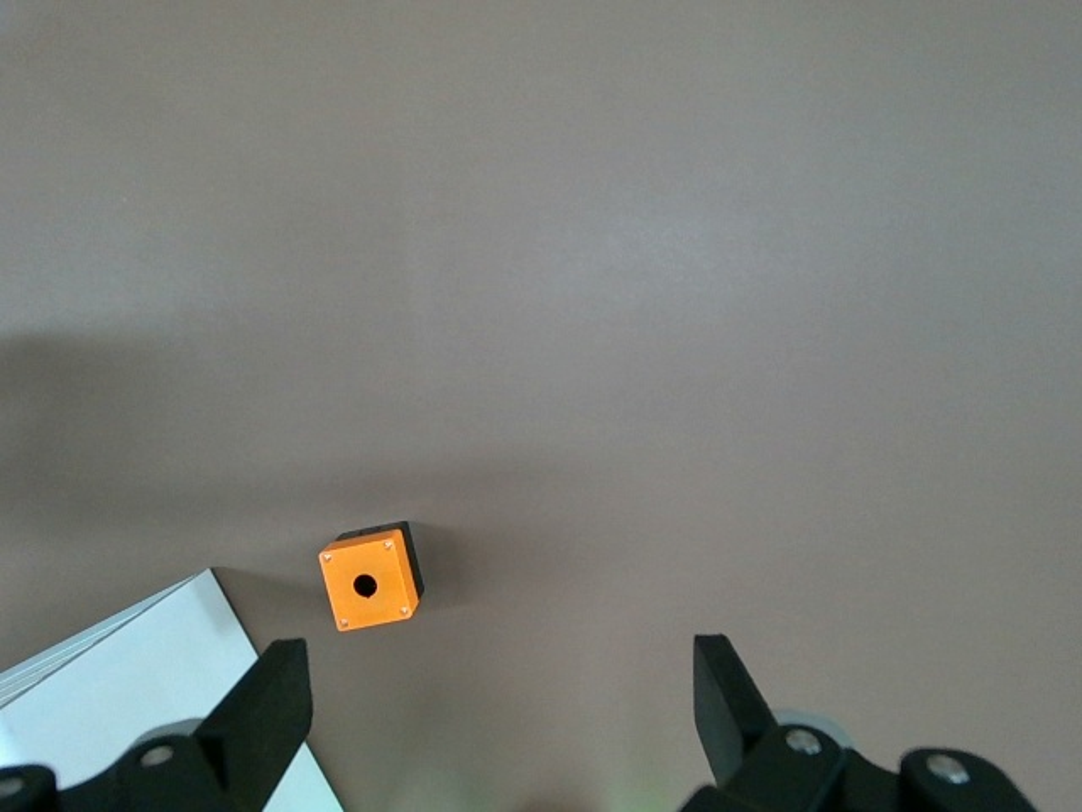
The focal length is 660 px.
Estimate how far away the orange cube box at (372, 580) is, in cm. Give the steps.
True span ≈ 8.8 cm
Opposite edges: (360, 529), (383, 621)
Apparent span = sqrt((383 - 360)^2 + (621 - 529)^2) = 95 px
Distance from the camera = focal length * true span / apparent span = 660 * 8.8 / 95 = 61.1 cm
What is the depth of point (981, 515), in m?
0.64
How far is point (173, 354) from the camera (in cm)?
64.0
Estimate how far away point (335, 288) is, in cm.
63.0
